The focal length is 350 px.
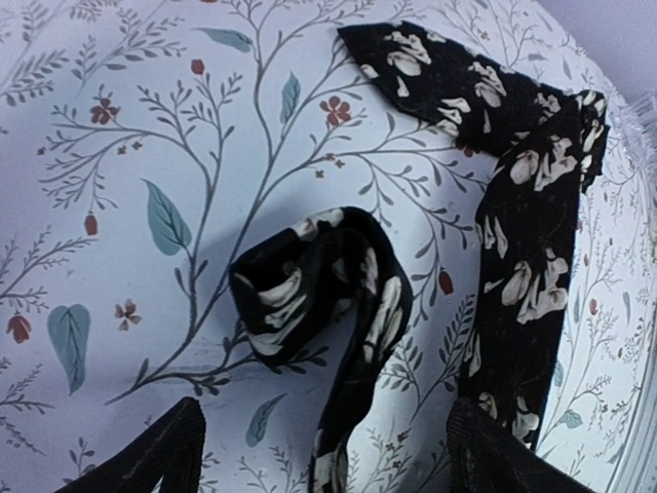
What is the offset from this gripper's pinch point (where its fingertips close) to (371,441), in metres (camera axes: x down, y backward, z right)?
(0.031, -0.034, 0.019)

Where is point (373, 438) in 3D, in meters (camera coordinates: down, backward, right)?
(0.081, -0.129, 0.020)

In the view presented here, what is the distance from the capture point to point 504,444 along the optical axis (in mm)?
64

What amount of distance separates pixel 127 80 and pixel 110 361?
0.119 meters

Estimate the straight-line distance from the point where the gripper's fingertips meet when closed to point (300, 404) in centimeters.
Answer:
3.3

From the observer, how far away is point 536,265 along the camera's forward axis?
11.7 cm

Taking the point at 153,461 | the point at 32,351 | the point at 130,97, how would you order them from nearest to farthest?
the point at 153,461 → the point at 32,351 → the point at 130,97

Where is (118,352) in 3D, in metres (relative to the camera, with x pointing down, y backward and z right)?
(0.041, -0.109, -0.076)

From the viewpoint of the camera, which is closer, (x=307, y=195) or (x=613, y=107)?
(x=307, y=195)

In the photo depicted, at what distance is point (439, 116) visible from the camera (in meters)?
0.161

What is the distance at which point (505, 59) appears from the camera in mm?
209

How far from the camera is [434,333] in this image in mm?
146

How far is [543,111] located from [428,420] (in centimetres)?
19.9

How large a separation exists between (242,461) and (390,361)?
7.2cm

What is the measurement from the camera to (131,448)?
62 mm

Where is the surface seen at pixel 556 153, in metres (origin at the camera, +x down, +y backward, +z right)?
(-0.038, -0.124, 0.099)

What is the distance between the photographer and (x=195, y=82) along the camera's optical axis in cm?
13.9

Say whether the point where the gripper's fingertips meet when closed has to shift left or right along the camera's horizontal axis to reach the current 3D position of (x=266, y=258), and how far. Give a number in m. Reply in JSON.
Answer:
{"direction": "left", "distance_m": 0.019}

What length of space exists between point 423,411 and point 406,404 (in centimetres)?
1.0

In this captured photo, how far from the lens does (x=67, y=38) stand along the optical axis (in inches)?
4.87

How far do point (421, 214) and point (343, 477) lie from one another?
0.374ft

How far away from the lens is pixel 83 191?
0.116 metres

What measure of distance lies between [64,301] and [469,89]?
0.218 m

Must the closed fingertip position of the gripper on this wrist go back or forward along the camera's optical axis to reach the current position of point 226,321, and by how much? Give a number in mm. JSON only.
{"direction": "forward", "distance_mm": 29}

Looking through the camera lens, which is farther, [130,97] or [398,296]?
[130,97]

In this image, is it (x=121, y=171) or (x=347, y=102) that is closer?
(x=121, y=171)

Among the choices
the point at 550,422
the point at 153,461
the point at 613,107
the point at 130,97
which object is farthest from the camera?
the point at 613,107
